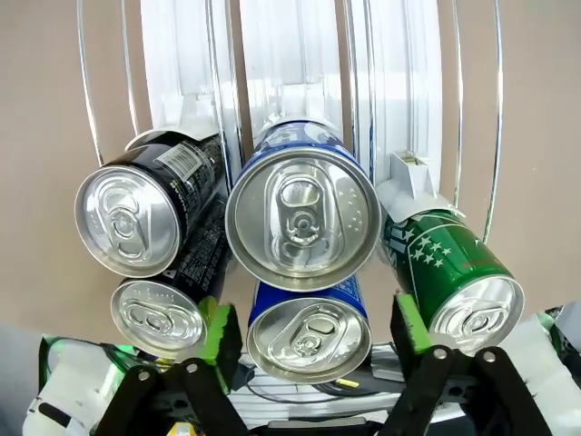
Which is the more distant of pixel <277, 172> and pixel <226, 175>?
pixel <226, 175>

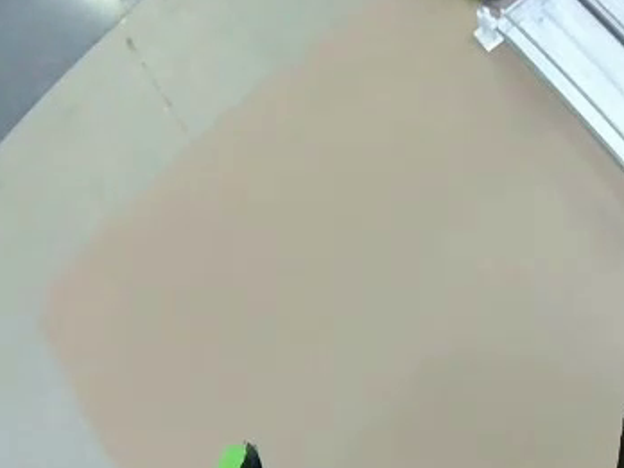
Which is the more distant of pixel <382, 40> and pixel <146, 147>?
pixel <146, 147>

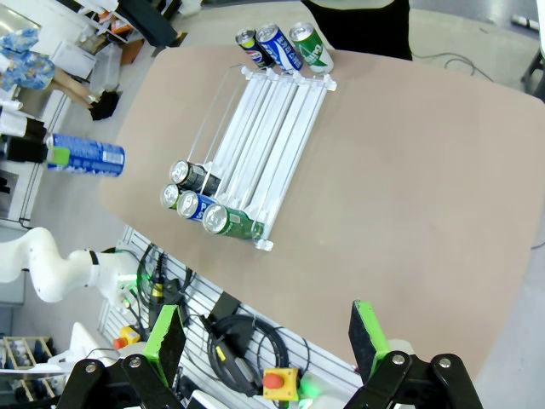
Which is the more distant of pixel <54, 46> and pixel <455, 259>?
pixel <54, 46>

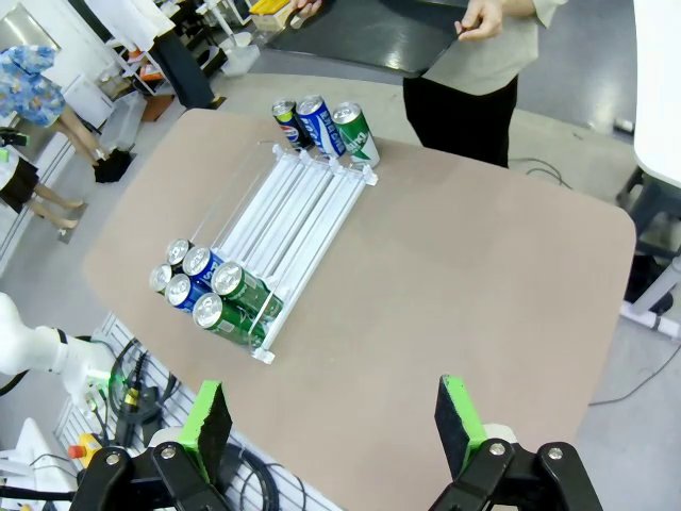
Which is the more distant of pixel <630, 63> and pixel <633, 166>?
pixel <630, 63>

